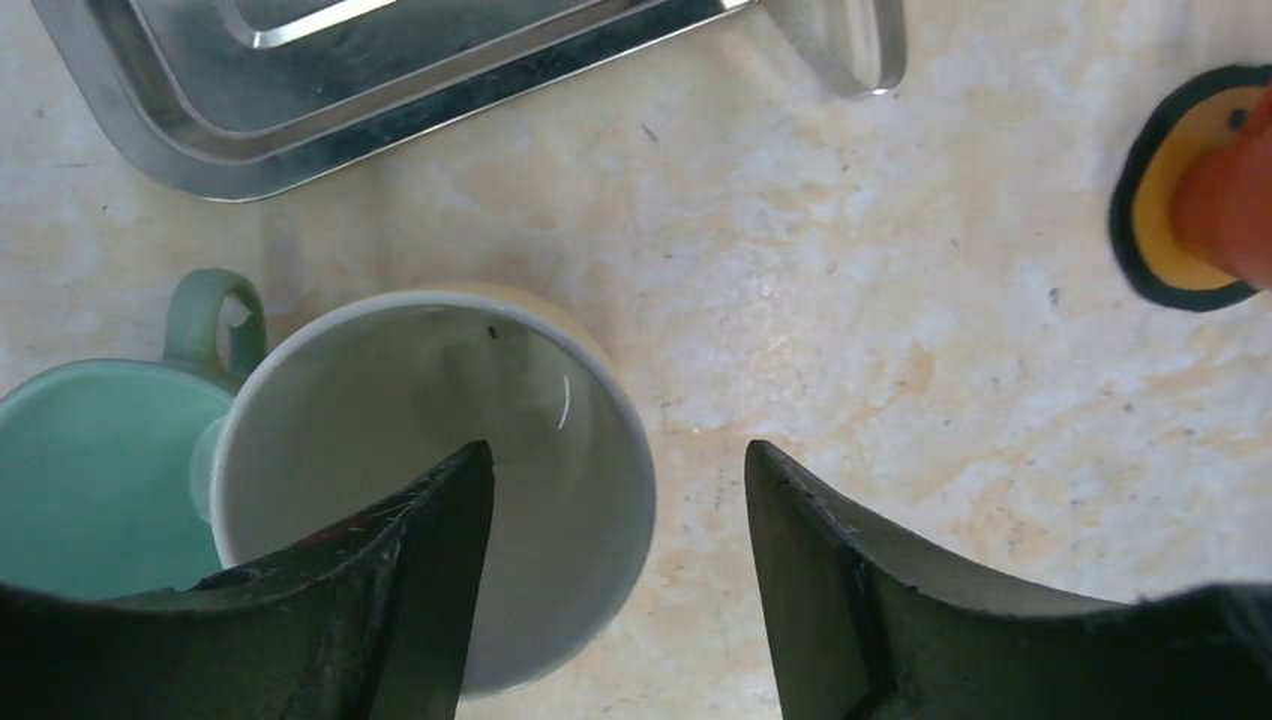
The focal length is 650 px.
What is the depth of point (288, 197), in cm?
20.1
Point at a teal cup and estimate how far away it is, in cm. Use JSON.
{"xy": [108, 420], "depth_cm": 16.7}
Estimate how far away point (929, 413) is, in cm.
23.7
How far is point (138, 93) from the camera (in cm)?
18.6
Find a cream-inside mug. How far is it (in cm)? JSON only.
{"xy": [443, 366], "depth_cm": 21.3}
